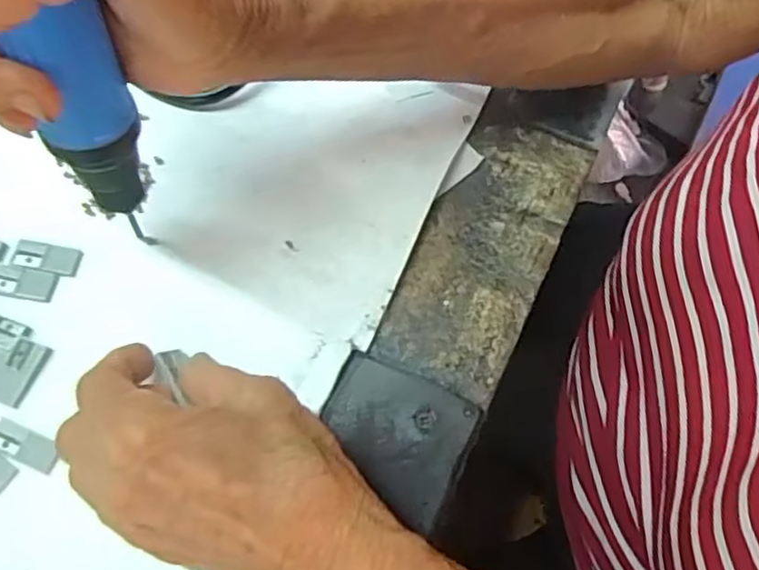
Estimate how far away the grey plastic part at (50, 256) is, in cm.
29.7
